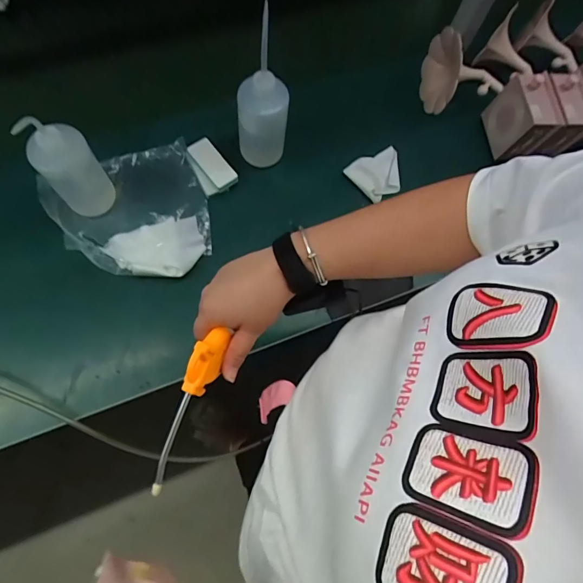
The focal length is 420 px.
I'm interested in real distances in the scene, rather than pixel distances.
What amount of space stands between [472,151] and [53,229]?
0.88 m

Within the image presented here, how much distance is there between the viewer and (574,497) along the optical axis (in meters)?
0.15

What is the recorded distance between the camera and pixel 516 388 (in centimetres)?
19.7

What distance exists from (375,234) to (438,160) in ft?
2.37

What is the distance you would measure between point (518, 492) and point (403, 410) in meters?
0.07

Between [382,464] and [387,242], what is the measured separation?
22.3 cm

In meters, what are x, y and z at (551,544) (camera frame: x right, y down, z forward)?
(0.096, 0.094, 0.155)

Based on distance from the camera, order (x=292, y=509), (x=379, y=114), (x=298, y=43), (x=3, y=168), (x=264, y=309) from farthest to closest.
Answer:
(x=379, y=114) > (x=298, y=43) > (x=3, y=168) > (x=264, y=309) > (x=292, y=509)

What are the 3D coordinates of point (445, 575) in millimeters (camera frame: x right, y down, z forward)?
(62, 115, 169)

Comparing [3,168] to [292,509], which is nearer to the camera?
[292,509]

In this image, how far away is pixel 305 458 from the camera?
12.54 inches

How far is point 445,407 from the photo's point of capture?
0.726ft

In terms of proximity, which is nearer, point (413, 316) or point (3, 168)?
point (413, 316)

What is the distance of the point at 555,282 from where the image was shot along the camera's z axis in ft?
0.71

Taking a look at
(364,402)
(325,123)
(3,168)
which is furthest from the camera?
(325,123)

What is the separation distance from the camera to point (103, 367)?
2.109 ft

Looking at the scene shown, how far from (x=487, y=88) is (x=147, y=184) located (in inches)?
24.72

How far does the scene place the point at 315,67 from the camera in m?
0.75

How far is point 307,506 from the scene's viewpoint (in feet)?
0.94

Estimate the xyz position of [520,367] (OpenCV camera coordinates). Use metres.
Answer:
(0.108, 0.036, 0.196)

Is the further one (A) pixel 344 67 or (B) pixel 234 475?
(B) pixel 234 475

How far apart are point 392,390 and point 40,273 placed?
60.1cm

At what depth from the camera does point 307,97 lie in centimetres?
88.5
